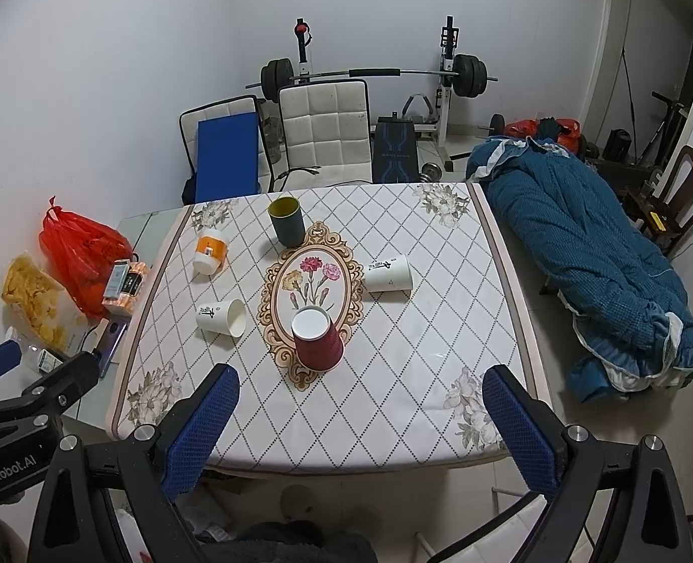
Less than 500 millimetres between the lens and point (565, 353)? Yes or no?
no

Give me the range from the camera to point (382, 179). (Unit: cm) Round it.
about 181 centimetres

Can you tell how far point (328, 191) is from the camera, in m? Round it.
about 0.85 metres

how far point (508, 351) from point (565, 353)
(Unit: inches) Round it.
about 40 inches

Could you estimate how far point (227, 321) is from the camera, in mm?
about 550 millimetres

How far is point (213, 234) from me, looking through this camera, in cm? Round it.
about 68 centimetres

